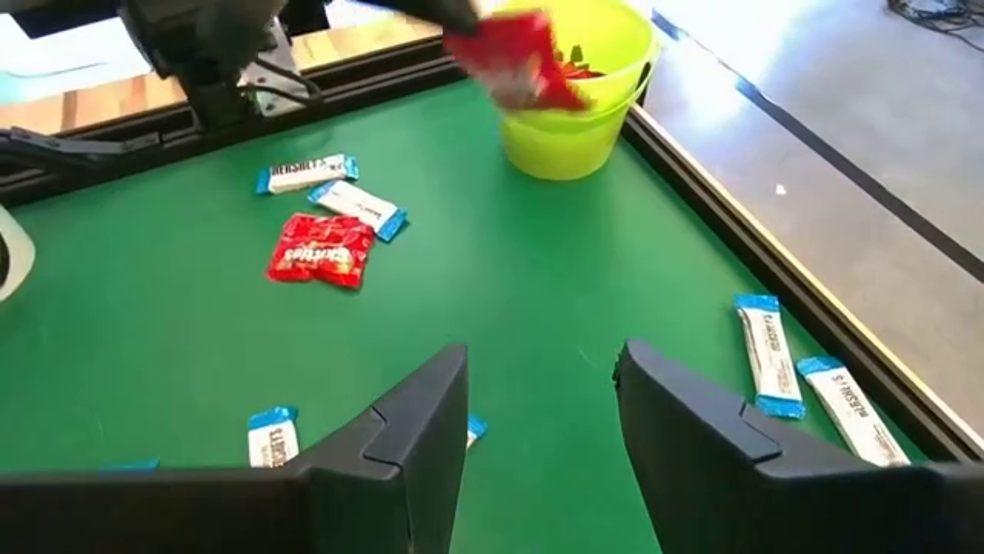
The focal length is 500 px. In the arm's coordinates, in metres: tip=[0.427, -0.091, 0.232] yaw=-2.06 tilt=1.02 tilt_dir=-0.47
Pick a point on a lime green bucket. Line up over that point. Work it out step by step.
Lime green bucket: pixel (558, 140)
Where the gripper would land: (530, 550)
Error right in the image ~ 0.034 m
Error up in the image ~ 0.304 m
Image right, in the arm's axes = (cos(yaw), sin(yaw)) = (cos(-2.06), sin(-2.06)) = (-0.470, -0.883)
Image up, in the arm's axes = (-sin(yaw), cos(yaw)) = (0.883, -0.470)
Move = error right * image right + error up * image up = 0.034 * (-0.470, -0.883) + 0.304 * (0.883, -0.470) = (0.252, -0.173) m
Goal = tip + move = (0.427, -0.091) + (0.252, -0.173) = (0.679, -0.264) m
Distance to move = sqrt(0.252**2 + (-0.173)**2) = 0.306 m
Lined up already (within 0.02 m)? 0.306 >= 0.02, so no
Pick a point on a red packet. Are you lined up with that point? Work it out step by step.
Red packet: pixel (326, 243)
Where the gripper would land: (530, 550)
Error right in the image ~ -0.163 m
Error up in the image ~ 0.227 m
Image right, in the arm's axes = (cos(yaw), sin(yaw)) = (cos(-2.06), sin(-2.06)) = (-0.470, -0.883)
Image up, in the arm's axes = (-sin(yaw), cos(yaw)) = (0.883, -0.470)
Move = error right * image right + error up * image up = -0.163 * (-0.470, -0.883) + 0.227 * (0.883, -0.470) = (0.277, 0.037) m
Goal = tip + move = (0.427, -0.091) + (0.277, 0.037) = (0.704, -0.054) m
Distance to move = sqrt(0.277**2 + 0.037**2) = 0.279 m
Lined up (within 0.02 m)? 0.279 >= 0.02, so no
